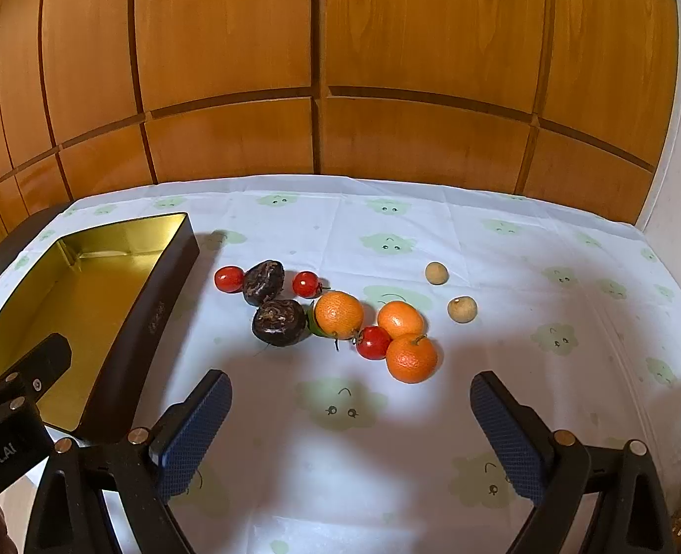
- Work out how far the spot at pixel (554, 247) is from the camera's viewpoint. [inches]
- approximately 15.0 in
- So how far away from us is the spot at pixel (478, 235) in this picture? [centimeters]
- approximately 39.3 cm
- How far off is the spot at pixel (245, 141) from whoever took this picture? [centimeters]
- approximately 51.1 cm
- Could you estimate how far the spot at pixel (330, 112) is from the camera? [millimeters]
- approximately 465 mm
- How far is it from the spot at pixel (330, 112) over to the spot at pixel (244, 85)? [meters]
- approximately 0.163 m
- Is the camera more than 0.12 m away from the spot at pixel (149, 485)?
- no
